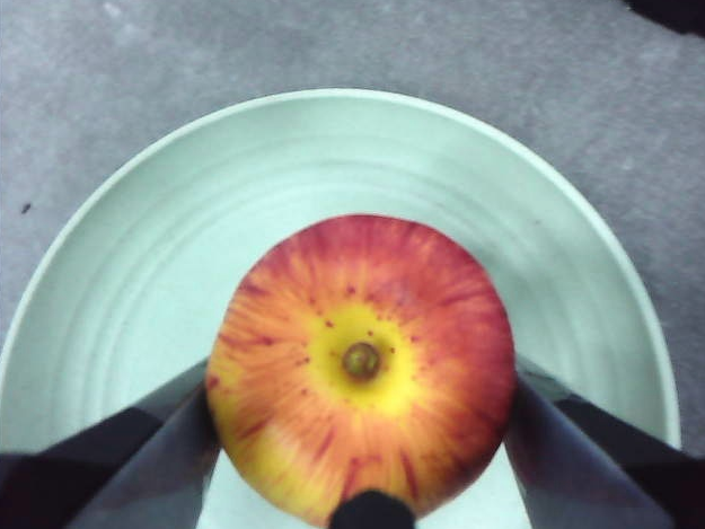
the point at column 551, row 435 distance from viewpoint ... 3.9 in.
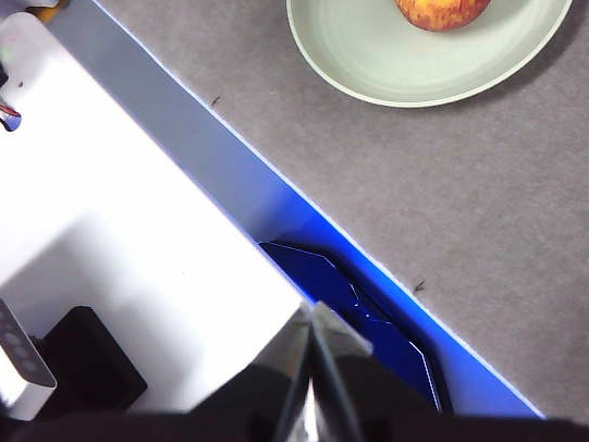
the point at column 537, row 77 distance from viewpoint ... 12.9 in.
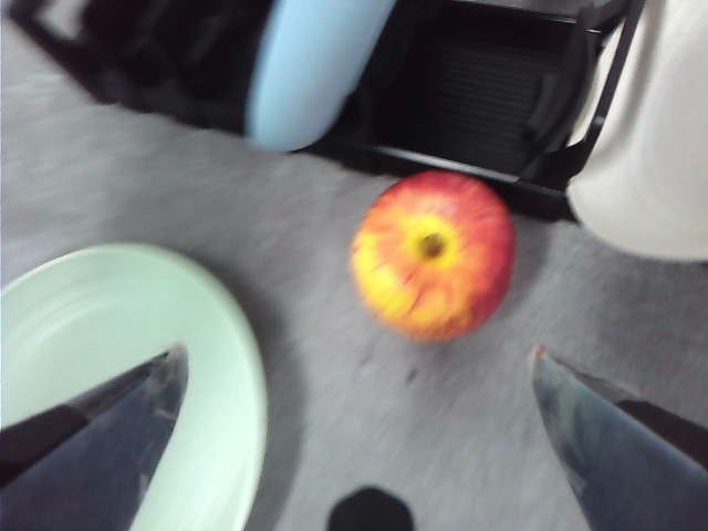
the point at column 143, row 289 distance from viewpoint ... 11.5 in.
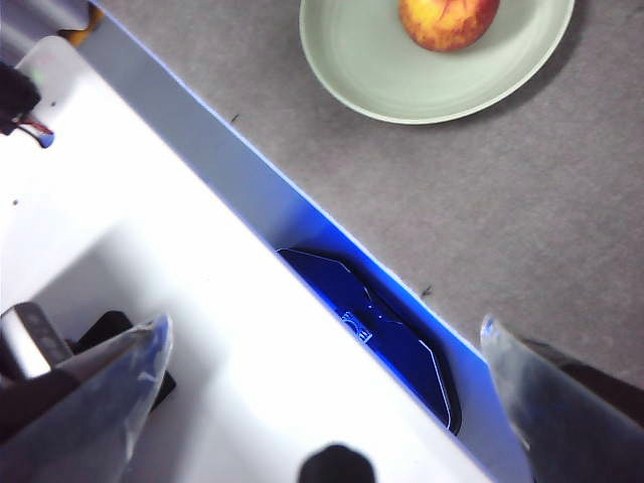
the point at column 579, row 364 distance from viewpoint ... 4.0 in.
